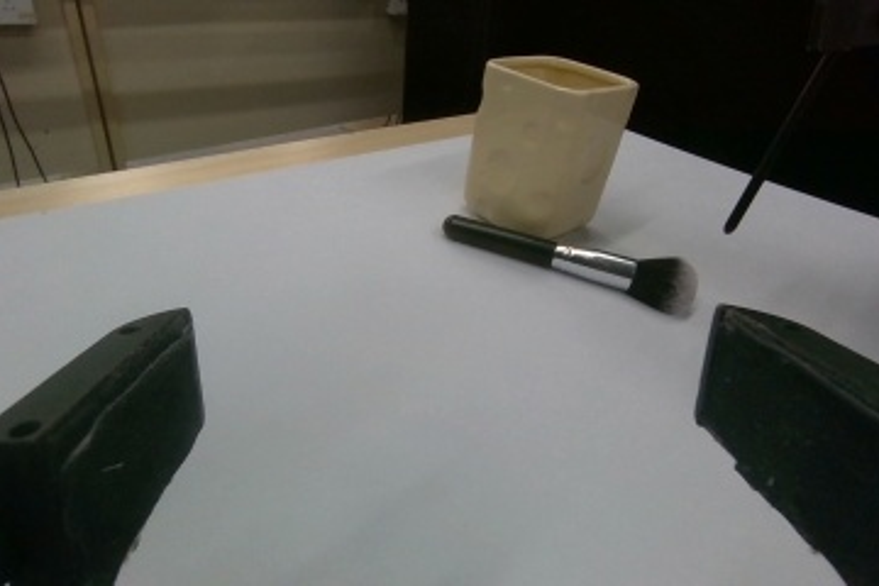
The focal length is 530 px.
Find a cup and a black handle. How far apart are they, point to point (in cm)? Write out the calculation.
Cup: at (555, 108), depth ≈ 32.0 cm
Black handle: at (501, 240), depth ≈ 35.6 cm
Difference in the image plane ≈ 8.1 cm
Depth difference = 35.6 − 32.0 = 3.6 cm
Total distance = √(difference in the image plane² + depth difference²) = √(8.1² + 3.6²) = 8.9 cm
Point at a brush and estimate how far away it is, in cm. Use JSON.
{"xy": [655, 282], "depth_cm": 32.2}
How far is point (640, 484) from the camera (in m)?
0.220
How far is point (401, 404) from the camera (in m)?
0.243
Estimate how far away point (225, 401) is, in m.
0.234
